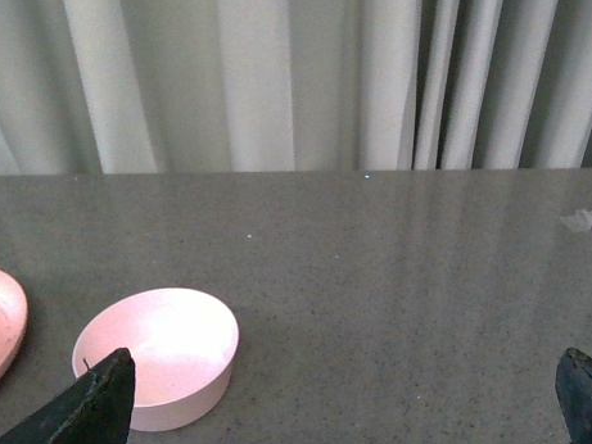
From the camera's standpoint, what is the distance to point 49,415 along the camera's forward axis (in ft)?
0.253

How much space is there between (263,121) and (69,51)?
0.265 m

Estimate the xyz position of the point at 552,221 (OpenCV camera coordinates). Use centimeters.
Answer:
(31.1, -0.1, 61.3)

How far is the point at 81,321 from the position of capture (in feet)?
1.527

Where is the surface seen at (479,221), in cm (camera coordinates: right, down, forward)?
(22.3, -0.1, 61.7)

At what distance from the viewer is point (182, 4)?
0.650m

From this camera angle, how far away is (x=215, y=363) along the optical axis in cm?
41.1

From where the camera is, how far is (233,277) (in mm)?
522

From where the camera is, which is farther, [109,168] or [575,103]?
[109,168]

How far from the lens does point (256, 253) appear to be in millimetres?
560

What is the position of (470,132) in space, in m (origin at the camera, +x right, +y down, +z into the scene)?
(0.236, -0.121, 0.694)

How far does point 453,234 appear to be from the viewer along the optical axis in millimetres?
590

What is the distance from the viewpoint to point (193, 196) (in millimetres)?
683

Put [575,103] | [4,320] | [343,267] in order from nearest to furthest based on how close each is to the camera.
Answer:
[4,320]
[343,267]
[575,103]

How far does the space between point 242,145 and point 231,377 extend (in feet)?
1.329

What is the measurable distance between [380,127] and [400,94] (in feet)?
0.185

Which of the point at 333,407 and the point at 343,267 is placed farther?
the point at 343,267

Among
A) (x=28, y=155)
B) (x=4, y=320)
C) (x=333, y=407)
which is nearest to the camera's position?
(x=333, y=407)

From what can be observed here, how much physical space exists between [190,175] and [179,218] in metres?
0.132

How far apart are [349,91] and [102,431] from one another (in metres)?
0.668

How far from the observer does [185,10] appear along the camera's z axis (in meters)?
0.654

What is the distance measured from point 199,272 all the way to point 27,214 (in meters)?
0.269

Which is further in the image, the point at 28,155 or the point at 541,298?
the point at 28,155
